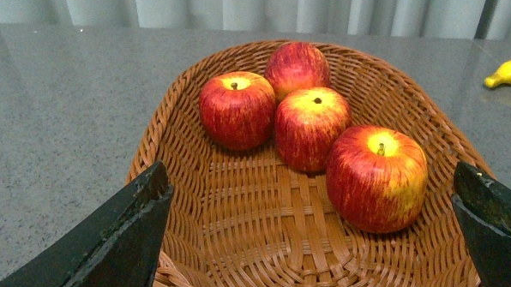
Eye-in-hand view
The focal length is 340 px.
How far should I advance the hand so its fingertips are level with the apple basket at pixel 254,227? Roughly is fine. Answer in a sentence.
The apple basket at pixel 254,227 lies ahead of the gripper tips, along the gripper axis, by 9 centimetres.
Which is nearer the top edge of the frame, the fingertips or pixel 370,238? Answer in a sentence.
The fingertips are nearer the top of the frame than pixel 370,238.
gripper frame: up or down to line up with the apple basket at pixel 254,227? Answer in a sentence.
To aim directly at the apple basket at pixel 254,227, the end effector must shift, in its own frame, down.
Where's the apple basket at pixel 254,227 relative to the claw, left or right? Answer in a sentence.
The lateral correction needed for the apple basket at pixel 254,227 is to the left.
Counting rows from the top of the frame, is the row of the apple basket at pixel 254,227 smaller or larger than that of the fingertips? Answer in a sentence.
The row number is larger for the apple basket at pixel 254,227.
